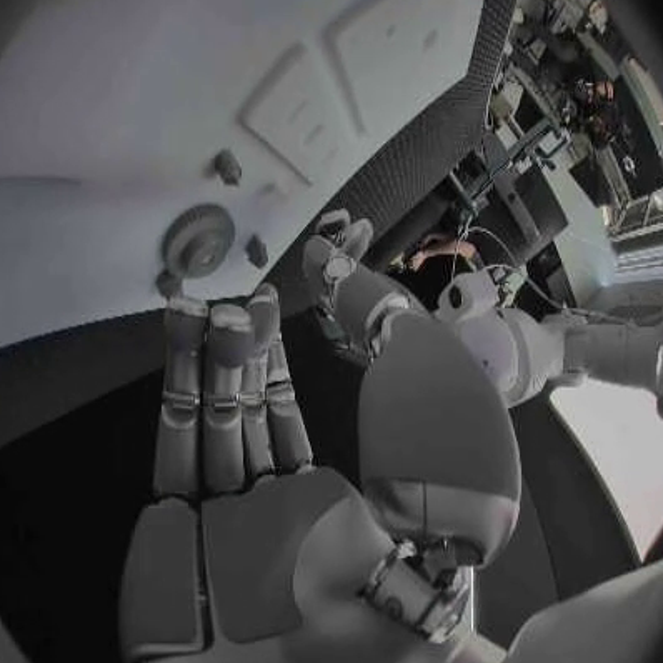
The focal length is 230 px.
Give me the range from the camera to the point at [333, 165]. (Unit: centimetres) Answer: 20.1 cm, roughly.
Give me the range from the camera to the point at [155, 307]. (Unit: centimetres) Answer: 17.3 cm, roughly.
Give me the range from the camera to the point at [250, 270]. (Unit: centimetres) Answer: 26.8 cm, roughly.
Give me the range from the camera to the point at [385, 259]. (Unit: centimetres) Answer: 138.6 cm, roughly.
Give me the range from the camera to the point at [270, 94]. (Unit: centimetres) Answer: 9.6 cm, roughly.
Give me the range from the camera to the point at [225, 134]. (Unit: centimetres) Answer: 10.5 cm, roughly.
